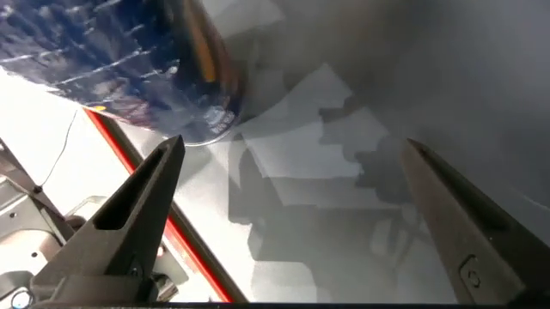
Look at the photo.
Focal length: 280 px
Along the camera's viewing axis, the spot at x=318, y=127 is 19.9cm out.
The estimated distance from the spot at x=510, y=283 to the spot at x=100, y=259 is 9.7cm.
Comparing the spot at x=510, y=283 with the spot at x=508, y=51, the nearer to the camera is the spot at x=510, y=283.
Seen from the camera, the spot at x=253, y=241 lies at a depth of 18.8cm.
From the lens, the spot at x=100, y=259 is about 6.7cm away.
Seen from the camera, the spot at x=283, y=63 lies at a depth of 20.7cm.
